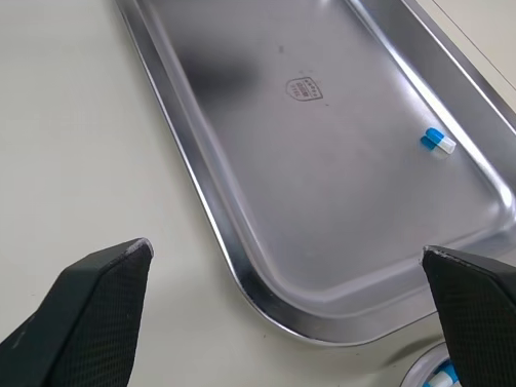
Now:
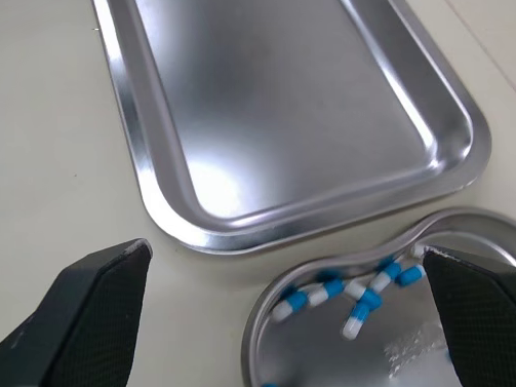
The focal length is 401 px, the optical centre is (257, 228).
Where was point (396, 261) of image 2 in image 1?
hidden
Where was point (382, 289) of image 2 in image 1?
hidden
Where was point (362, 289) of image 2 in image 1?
hidden
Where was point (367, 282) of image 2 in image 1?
hidden
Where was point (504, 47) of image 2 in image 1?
out of view
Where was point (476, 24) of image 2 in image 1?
[514, 77]
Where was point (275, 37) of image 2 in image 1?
[329, 81]
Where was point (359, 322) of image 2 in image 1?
out of view
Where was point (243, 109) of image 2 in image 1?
[311, 160]
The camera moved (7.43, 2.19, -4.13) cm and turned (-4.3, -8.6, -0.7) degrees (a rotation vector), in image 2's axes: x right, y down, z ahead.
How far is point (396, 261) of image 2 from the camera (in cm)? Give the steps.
Match in image 1: hidden, so can't triangulate
Depth by eye ≈ 21.5 cm
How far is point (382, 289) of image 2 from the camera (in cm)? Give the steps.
Match in image 1: hidden, so can't triangulate
Depth by eye ≈ 21.1 cm
